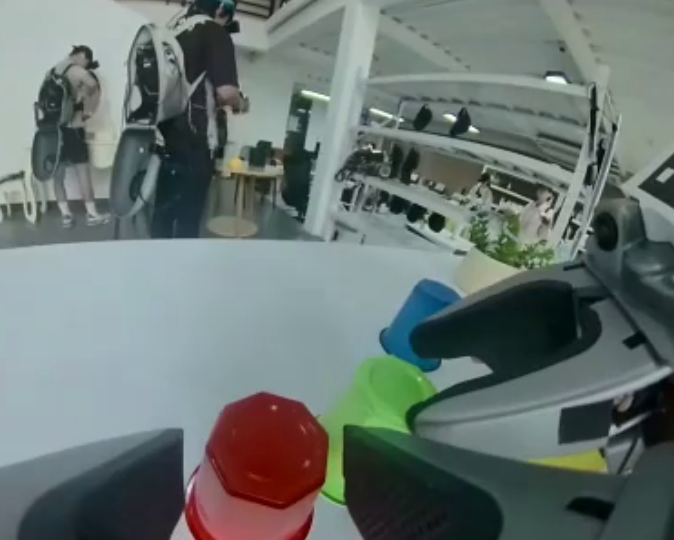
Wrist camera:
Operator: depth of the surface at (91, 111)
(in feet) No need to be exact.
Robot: roughly 7 feet
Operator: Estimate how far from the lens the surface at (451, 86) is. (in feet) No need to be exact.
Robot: roughly 6 feet
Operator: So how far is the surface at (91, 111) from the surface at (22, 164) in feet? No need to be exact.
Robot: roughly 4 feet
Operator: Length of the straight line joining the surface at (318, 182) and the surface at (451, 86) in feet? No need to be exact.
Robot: roughly 6 feet
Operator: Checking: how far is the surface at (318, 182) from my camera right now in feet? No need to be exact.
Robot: roughly 11 feet
